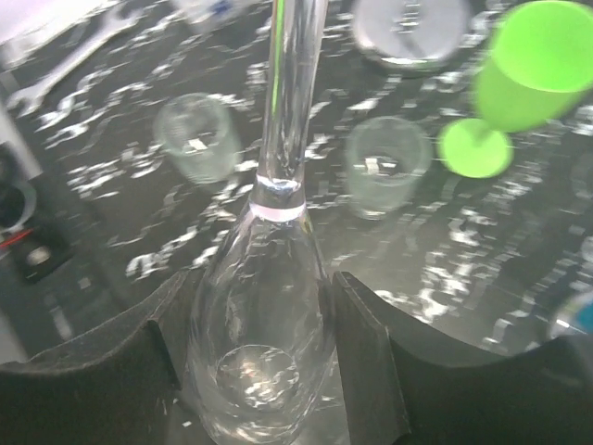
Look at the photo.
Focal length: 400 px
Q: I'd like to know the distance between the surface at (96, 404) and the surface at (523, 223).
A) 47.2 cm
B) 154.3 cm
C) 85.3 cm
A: A
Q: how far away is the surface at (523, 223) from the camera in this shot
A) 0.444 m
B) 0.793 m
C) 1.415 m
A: A
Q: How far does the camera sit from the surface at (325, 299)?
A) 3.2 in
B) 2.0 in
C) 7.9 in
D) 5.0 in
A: D
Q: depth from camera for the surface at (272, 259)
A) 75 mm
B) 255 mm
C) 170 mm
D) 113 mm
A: D
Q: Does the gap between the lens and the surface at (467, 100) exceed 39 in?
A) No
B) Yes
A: A
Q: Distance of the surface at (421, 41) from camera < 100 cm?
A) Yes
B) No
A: A
